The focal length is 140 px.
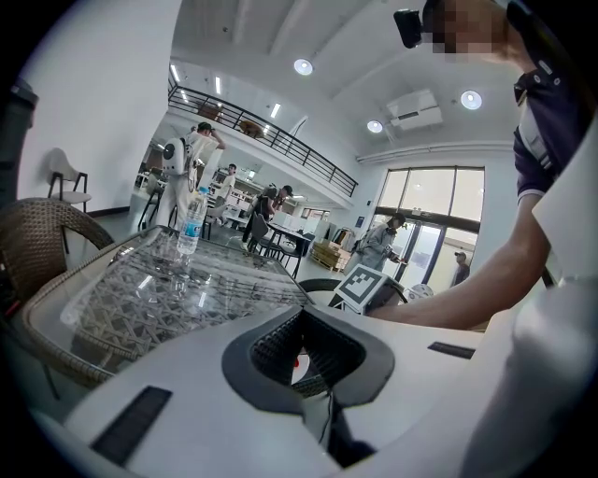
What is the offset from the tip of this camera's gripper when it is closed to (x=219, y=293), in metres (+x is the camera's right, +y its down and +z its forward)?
(-0.215, 0.090, 0.212)

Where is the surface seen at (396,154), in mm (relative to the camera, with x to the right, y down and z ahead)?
(3097, -2672, 3599)

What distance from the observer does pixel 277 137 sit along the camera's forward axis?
13.216 feet

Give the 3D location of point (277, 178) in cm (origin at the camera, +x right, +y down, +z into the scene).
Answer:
(-85.9, -227.0, 513.4)

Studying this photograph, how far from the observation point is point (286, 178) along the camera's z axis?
4724 mm

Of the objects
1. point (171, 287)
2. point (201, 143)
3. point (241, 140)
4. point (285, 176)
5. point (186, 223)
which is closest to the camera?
point (171, 287)

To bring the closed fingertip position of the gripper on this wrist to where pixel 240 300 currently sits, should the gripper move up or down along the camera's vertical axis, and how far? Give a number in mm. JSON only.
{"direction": "down", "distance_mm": 111}

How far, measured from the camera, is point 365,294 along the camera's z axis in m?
0.17

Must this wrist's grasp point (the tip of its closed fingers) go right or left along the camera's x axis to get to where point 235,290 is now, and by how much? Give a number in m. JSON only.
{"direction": "left", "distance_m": 0.187}

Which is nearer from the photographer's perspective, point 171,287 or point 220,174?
point 171,287

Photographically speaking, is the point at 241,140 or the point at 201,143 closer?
the point at 201,143

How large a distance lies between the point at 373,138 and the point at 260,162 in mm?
4264

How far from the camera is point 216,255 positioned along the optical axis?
1.619ft

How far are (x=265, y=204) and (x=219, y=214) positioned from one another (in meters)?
0.80

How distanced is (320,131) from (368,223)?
3.73 metres

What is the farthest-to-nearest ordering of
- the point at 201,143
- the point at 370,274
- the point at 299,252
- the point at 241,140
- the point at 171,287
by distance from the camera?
the point at 241,140 → the point at 299,252 → the point at 201,143 → the point at 171,287 → the point at 370,274

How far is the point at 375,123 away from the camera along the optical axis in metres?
3.14

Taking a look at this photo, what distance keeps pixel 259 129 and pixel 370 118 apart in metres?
3.62

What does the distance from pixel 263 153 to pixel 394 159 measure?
4.24 metres

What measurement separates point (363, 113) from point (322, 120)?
1.39 m

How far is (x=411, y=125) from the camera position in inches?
106.30

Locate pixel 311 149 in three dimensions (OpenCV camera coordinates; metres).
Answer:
(0.391, -2.857, 4.128)

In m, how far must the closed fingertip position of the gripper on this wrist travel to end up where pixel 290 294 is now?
0.39

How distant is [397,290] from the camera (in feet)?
0.60

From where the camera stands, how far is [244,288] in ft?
1.29

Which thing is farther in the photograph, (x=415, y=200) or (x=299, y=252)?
(x=415, y=200)

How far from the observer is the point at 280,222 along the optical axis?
7.456ft
